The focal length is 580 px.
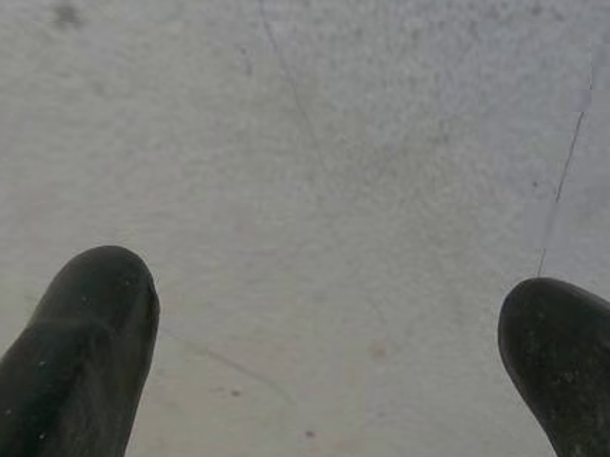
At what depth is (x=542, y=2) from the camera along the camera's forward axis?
6.84 inches

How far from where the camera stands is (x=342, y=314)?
246mm

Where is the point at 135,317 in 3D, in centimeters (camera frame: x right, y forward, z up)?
(-2.6, 8.8, -1.4)

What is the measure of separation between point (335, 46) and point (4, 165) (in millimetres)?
153

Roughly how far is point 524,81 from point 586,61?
18 mm

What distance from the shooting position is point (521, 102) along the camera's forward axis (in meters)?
0.188

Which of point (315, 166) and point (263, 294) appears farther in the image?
point (263, 294)

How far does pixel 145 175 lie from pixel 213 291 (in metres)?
0.059

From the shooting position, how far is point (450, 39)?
0.605 feet

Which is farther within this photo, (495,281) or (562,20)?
(495,281)

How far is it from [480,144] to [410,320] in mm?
80

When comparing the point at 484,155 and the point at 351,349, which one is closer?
the point at 484,155

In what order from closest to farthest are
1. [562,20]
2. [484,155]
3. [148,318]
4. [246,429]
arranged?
[148,318]
[562,20]
[484,155]
[246,429]

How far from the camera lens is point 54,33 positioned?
0.214 meters

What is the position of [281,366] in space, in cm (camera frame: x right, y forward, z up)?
(-1.2, 26.8, -6.6)

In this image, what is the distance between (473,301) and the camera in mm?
227

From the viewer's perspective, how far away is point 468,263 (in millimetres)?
220

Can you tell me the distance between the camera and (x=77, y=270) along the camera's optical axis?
0.091m

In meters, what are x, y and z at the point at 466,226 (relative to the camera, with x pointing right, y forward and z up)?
(0.059, 0.213, 0.000)

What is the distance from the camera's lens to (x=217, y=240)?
0.793 feet

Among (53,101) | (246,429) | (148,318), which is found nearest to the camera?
(148,318)

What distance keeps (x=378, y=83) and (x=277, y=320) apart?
113 mm

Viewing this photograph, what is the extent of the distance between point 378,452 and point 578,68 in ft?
0.644
